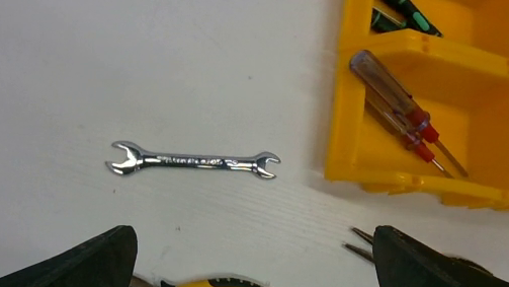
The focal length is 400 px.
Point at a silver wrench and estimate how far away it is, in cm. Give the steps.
Position in the image: (193, 159)
Edge pixels: (125, 158), (279, 163)
Apparent span = √((279 − 125)² + (163 − 158)²) = 154 px
Real span ≈ 13.5 cm
Depth = focal length × real span / apparent span = 400 × 13.5 / 154 = 35.1 cm
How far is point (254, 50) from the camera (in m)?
0.372
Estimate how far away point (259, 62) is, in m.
0.372
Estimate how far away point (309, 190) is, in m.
0.369
